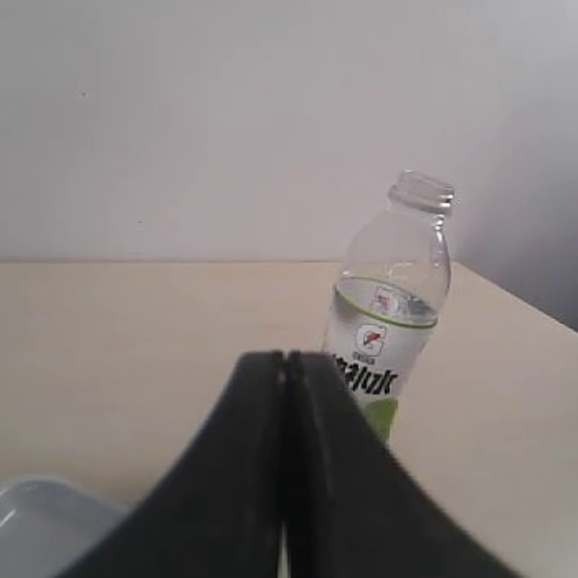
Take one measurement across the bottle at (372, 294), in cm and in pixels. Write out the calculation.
Actual size ≈ 6.6 cm
Edges: (337, 281), (437, 320)
Apparent size = √((437 − 337)² + (320 − 281)²) = 107 px
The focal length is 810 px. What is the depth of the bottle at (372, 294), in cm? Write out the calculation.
Distance from the camera = focal length × actual size ÷ apparent size = 810 × 6.6 ÷ 107 = 50.0 cm
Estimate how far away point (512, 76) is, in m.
0.995
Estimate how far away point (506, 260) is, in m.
1.141
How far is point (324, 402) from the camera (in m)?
0.099
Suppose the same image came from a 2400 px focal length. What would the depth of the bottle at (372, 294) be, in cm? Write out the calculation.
Distance from the camera = focal length × actual size ÷ apparent size = 2400 × 6.6 ÷ 107 = 148.0 cm
